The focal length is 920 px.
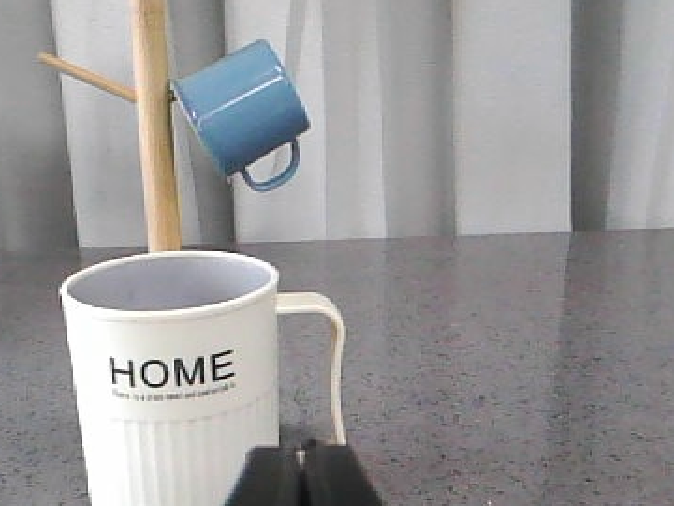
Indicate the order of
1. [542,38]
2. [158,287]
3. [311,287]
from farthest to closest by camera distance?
[542,38]
[311,287]
[158,287]

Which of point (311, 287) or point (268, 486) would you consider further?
point (311, 287)

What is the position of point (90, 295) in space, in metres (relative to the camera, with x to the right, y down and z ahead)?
(-0.100, 0.017, 0.371)

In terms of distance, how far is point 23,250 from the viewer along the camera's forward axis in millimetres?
770

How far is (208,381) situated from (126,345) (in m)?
0.032

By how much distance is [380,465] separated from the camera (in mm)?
408

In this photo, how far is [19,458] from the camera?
0.418 m

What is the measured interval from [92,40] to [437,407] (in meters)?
0.447

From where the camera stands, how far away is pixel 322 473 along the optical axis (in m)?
0.102

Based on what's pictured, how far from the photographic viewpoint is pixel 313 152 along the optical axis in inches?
29.75

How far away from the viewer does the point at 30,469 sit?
0.407 m

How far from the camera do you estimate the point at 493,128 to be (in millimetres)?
758

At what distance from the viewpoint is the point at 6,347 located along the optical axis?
1.811 ft

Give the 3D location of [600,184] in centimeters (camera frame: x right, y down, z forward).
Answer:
(22.0, -5.7, 78.9)

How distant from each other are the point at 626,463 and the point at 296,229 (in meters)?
0.419

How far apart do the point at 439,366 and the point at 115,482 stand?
225mm

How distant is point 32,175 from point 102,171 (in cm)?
6.4

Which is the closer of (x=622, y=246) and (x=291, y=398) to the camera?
(x=291, y=398)

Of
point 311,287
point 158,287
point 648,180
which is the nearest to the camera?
point 158,287

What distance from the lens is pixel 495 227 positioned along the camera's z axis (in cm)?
78.8

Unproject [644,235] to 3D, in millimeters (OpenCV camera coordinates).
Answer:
(252, -14, 772)

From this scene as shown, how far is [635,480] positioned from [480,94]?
1.376 ft

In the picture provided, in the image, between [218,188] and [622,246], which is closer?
[622,246]
